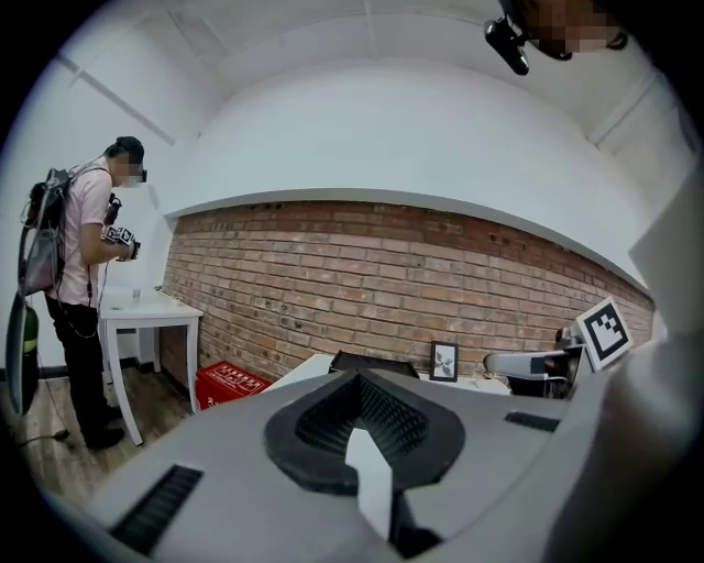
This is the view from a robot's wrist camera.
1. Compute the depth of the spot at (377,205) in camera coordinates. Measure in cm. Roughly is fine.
72 centimetres
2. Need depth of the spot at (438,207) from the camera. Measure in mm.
609 millimetres
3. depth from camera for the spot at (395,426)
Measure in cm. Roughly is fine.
7 centimetres
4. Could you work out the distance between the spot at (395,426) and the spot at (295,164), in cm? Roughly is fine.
92 centimetres
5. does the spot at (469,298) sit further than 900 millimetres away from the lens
nope
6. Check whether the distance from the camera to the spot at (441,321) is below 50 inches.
yep
